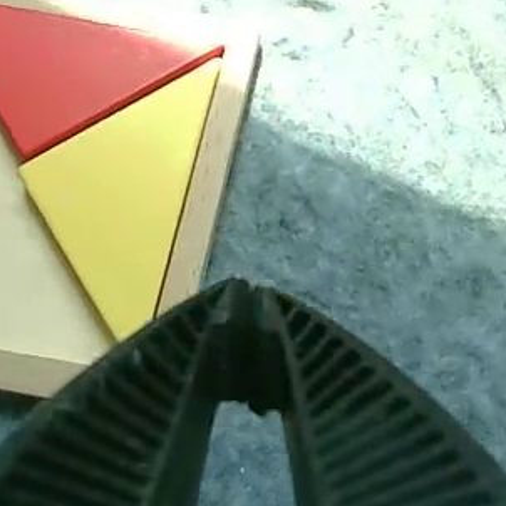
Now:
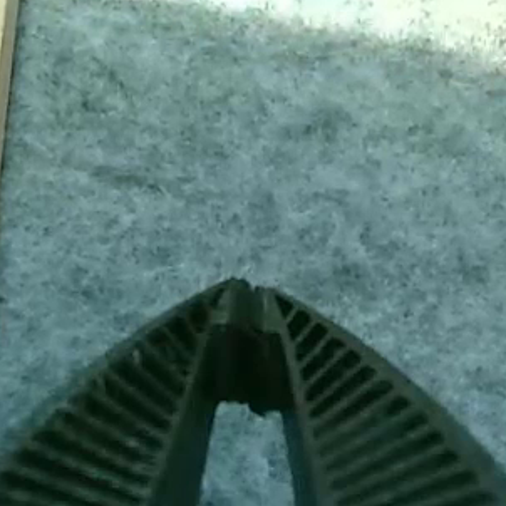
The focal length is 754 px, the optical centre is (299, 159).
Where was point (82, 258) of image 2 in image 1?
hidden
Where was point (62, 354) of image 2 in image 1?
[238, 430]
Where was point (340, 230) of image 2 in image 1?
[474, 381]
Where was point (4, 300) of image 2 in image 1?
hidden
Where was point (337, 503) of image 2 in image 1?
on the gripper
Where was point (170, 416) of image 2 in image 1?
on the gripper
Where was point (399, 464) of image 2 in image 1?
on the gripper
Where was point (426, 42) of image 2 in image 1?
out of view
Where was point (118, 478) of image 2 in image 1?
on the gripper
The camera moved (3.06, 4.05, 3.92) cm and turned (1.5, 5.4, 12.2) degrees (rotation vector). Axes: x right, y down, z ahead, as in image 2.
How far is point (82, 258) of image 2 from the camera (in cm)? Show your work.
In image 1: hidden, so can't triangulate
Depth by eye ≈ 16.8 cm
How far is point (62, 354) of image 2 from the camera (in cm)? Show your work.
In image 1: (238, 430)
Lens distortion: small
Without the rotation = (238, 430) rotated by (-1.5, -5.4, -12.2) degrees = (228, 469)
Disparity in x = 228 − 62 = 166 px
Pixels from centre = 228 − 299 = -71 px
Depth = (focal length × move right − pixels from centre × move ahead) / disparity = (754 × 3.06 − (-71) × 3.92) / 166 = (2307.24 − (-278.32)) / 166 = 2585.56 / 166 = 15.6 cm
